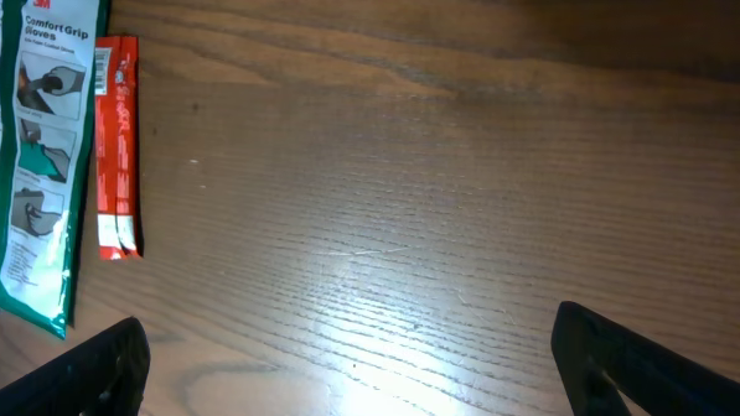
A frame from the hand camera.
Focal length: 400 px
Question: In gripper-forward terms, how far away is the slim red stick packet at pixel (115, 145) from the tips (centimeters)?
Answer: Approx. 19.4cm.

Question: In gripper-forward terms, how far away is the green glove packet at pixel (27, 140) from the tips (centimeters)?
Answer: Approx. 21.3cm.

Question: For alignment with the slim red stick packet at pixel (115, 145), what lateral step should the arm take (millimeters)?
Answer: Estimate: 156mm left.

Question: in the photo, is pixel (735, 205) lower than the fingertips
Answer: No.

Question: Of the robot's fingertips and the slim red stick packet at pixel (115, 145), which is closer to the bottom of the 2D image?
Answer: The robot's fingertips are nearer the bottom of the 2D image than the slim red stick packet at pixel (115, 145).

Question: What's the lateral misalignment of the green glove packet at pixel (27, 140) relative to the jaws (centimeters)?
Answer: About 23.3cm left.

